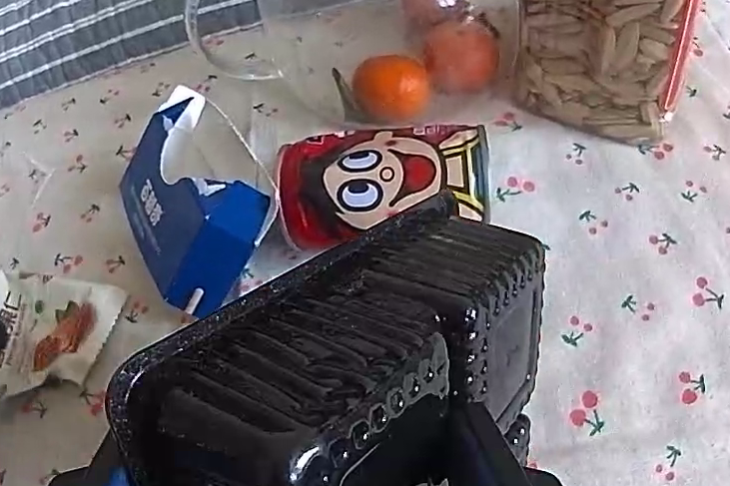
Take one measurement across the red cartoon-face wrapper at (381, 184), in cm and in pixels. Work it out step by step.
Physical size ≈ 8.2 cm
Opposite edges: (280, 195), (487, 173)
Size in pixels = √((487 - 280)² + (195 - 173)²) = 208 px
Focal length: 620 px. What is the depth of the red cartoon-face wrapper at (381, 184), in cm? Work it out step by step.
Distance from the camera = focal length × physical size / size in pixels = 620 × 8.2 / 208 = 24.4 cm
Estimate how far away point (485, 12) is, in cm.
28.5
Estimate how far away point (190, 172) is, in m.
0.271
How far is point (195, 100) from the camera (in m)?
0.301
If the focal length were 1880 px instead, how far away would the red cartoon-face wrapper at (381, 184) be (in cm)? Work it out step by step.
Distance from the camera = focal length × physical size / size in pixels = 1880 × 8.2 / 208 = 74.1 cm
